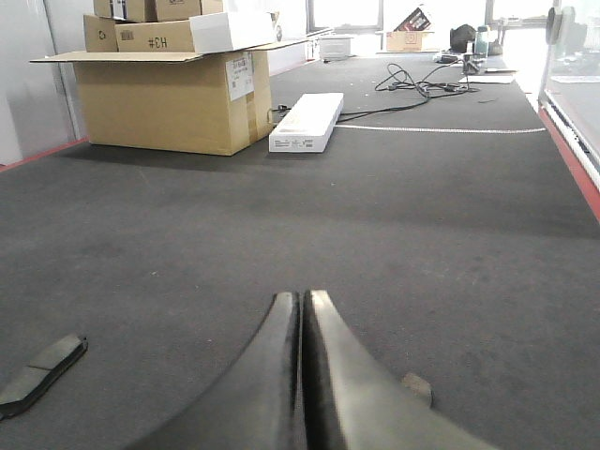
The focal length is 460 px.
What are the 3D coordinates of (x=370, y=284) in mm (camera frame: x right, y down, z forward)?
(93, 96, 597)

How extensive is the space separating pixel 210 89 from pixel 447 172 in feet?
1.877

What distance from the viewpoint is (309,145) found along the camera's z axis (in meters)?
1.144

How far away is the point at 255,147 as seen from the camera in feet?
3.979

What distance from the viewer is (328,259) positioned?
66.3cm

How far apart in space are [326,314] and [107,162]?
116.2 cm

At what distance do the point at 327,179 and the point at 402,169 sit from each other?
172mm

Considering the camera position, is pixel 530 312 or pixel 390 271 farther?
pixel 390 271

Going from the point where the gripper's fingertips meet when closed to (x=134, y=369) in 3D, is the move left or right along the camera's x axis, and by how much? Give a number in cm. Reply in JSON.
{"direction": "left", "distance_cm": 16.6}

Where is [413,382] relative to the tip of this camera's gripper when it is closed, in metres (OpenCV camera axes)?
(0.104, 0.126, 0.300)

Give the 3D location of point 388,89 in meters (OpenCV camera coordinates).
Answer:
(0.376, -0.503, 1.936)

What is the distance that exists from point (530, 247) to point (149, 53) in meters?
0.892

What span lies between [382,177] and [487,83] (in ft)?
4.125

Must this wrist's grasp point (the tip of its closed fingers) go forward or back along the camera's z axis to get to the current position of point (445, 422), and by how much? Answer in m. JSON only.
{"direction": "back", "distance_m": 0.056}

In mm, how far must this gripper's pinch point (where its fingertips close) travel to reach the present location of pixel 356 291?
476

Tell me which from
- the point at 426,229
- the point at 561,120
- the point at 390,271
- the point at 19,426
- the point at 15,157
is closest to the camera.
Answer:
the point at 19,426

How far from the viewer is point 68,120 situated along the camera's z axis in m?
1.384

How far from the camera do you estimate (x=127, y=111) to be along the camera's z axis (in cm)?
121.3

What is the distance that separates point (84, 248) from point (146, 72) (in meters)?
0.571

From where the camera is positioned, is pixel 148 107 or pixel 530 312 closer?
pixel 530 312

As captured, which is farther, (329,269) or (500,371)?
(329,269)

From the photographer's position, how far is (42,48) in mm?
1273

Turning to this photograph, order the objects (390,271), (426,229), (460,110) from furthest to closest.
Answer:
1. (460,110)
2. (426,229)
3. (390,271)

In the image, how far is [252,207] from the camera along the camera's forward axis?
851 millimetres

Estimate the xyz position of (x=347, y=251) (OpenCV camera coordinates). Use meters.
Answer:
(0.072, 0.061, 0.680)

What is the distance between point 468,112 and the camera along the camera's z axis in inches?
58.26

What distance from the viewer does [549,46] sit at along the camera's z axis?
155.5 centimetres
